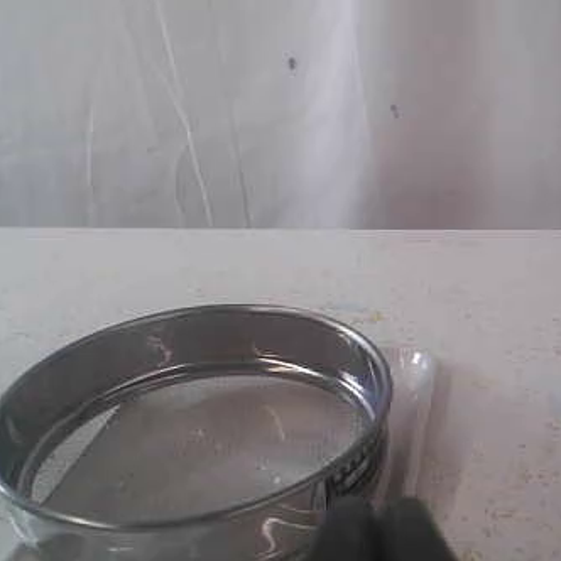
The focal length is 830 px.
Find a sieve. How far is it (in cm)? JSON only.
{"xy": [169, 458], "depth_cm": 47.4}
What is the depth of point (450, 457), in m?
0.449
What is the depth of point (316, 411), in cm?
49.9
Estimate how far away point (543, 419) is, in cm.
47.3
